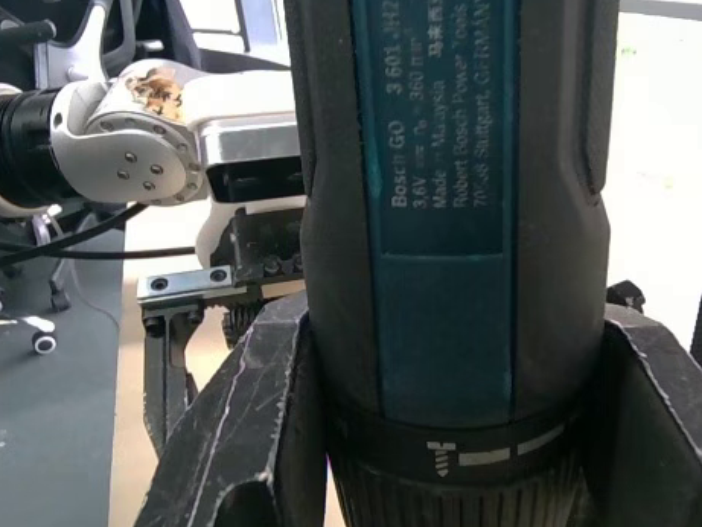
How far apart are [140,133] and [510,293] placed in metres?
0.219

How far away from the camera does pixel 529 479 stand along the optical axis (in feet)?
0.239

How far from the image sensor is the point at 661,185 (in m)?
0.429

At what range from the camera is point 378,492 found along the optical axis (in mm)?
77

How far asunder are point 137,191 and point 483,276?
23.7 centimetres

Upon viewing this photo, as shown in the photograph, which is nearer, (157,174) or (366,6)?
(366,6)

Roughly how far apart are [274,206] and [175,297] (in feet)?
0.143

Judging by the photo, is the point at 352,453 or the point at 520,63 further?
the point at 352,453

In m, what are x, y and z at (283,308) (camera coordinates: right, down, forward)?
(-0.009, 0.006, 0.082)

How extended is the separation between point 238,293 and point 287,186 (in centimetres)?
3.6

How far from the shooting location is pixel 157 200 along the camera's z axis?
0.277 metres

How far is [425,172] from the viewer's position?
60mm

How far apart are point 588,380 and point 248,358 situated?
1.63 inches

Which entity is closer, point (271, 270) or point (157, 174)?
point (271, 270)

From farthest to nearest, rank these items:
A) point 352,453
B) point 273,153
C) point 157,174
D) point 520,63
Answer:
point 157,174 → point 273,153 → point 352,453 → point 520,63

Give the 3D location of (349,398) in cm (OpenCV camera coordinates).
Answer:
(0.0, 1.6, 7.3)

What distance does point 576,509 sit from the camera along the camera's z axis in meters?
0.091

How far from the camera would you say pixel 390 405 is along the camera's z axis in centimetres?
7.0

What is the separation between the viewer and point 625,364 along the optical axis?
6.9cm

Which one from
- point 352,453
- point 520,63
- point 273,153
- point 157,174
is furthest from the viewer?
point 157,174

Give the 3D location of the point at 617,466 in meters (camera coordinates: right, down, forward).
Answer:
(0.032, 0.025, 0.070)

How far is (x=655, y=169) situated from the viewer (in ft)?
1.482
